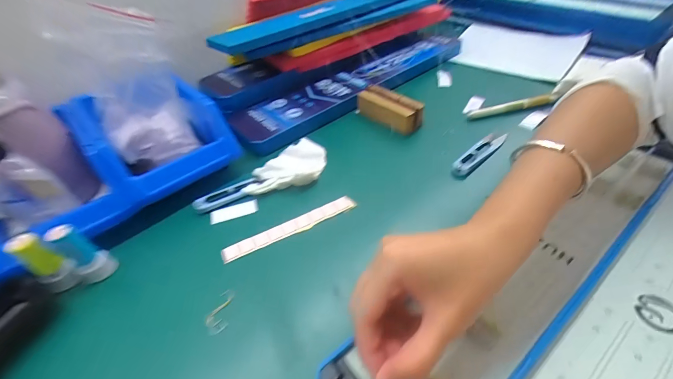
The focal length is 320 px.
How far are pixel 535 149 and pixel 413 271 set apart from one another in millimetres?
151

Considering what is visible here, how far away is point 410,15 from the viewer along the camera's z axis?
549 mm

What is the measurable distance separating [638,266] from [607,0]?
58.3 centimetres

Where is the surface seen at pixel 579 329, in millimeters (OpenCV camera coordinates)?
(176, 102, 228)

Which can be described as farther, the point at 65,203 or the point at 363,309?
the point at 65,203

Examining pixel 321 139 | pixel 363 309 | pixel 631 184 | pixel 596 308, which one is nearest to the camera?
pixel 363 309

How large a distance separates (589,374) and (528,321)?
0.04 metres

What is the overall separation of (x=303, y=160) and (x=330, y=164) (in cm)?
12.3

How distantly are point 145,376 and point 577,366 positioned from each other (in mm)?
367

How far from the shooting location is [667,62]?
0.25 metres

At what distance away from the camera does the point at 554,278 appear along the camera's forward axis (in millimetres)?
261

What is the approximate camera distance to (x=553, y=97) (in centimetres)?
45.7

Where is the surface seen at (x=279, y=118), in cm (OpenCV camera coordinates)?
(-7.8, -9.6, 43.1)

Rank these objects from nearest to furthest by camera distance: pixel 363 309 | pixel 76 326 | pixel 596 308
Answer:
pixel 363 309 < pixel 596 308 < pixel 76 326

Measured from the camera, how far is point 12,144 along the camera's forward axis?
283 mm

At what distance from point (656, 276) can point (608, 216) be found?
0.211ft

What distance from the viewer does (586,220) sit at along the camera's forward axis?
0.30m

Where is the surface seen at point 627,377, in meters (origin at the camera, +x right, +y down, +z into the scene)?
(0.190, 0.123, 0.206)

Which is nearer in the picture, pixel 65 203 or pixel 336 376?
pixel 336 376

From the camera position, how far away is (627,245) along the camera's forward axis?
10.74 inches

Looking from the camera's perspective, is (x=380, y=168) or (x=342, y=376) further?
(x=380, y=168)

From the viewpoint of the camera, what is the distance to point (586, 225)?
11.50 inches

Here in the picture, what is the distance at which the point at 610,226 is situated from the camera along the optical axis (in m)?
0.29
